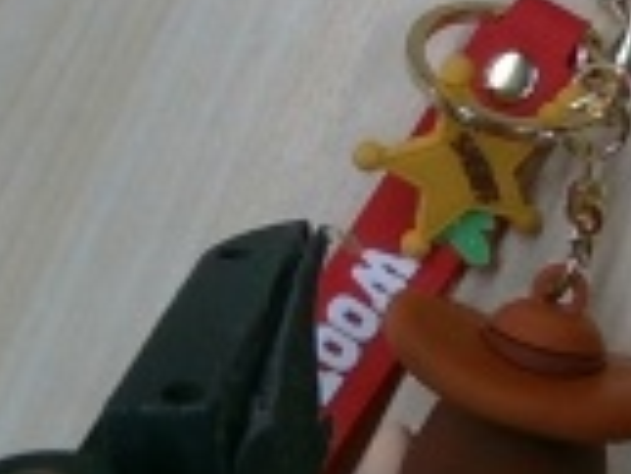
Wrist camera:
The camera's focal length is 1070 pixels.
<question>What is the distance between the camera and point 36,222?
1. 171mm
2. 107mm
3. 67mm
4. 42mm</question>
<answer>1</answer>
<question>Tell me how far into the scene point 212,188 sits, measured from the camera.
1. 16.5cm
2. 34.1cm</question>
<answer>1</answer>
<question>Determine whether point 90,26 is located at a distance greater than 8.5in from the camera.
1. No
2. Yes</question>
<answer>1</answer>
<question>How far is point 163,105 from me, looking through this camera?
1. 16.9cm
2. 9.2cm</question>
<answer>1</answer>
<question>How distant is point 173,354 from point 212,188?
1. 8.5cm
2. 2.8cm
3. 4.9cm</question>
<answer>1</answer>
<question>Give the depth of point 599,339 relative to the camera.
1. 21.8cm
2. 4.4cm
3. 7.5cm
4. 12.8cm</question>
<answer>4</answer>
